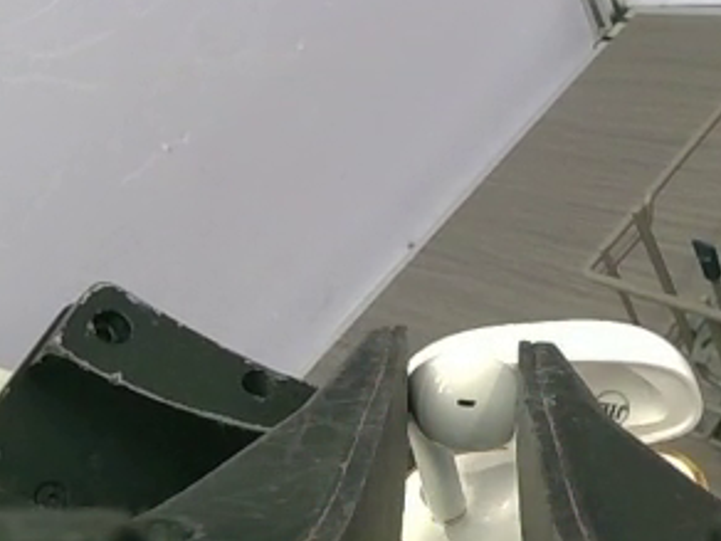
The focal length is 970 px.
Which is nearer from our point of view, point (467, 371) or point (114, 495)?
point (467, 371)

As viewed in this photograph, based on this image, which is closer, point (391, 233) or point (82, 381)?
point (82, 381)

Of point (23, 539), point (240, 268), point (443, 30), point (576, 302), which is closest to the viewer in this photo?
point (23, 539)

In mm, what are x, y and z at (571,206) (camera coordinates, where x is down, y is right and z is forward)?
(-48, 157, 704)

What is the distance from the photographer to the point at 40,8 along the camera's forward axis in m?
0.628

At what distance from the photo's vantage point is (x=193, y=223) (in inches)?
28.41

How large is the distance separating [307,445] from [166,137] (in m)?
0.619

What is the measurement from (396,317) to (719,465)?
0.284m

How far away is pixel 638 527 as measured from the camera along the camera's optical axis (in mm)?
76

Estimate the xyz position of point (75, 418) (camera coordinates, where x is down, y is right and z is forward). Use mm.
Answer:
(29, -55, 198)

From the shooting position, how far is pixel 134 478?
0.198m

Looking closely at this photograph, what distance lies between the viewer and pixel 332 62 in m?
0.763

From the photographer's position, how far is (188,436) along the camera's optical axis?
0.195m

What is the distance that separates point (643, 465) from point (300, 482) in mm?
33

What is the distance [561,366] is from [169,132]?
0.598 m

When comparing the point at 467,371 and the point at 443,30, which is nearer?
the point at 467,371

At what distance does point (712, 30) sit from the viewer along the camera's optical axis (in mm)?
777

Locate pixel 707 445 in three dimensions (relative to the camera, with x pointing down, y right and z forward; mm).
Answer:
(93, 184, 497)

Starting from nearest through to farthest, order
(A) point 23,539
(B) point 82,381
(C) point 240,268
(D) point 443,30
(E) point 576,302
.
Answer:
(A) point 23,539 < (B) point 82,381 < (E) point 576,302 < (C) point 240,268 < (D) point 443,30

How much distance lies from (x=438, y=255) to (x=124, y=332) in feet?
1.807

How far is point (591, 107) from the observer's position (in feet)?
2.570

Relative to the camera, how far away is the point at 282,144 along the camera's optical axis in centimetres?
75.1

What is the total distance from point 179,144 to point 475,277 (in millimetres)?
231
